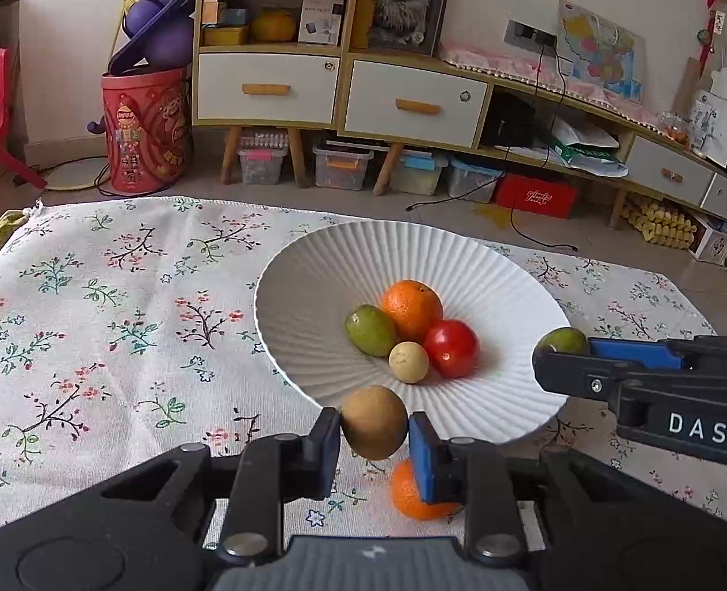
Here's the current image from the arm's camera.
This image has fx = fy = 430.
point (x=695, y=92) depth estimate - 1219 mm
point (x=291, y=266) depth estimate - 291 mm
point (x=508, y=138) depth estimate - 1167 mm
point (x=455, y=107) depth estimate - 1072 mm
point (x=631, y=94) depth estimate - 1232 mm
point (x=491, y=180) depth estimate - 1276 mm
